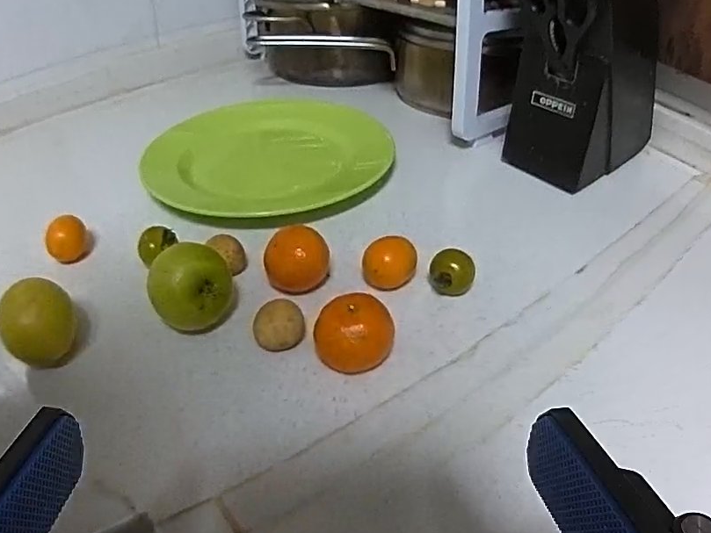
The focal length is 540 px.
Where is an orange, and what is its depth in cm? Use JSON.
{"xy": [353, 333], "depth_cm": 26.7}
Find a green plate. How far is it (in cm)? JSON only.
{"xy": [276, 154], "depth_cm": 48.2}
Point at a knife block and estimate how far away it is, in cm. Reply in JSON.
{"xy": [584, 103], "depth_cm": 37.8}
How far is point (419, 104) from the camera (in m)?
0.56
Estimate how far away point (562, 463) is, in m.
0.09
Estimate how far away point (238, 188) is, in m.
0.43
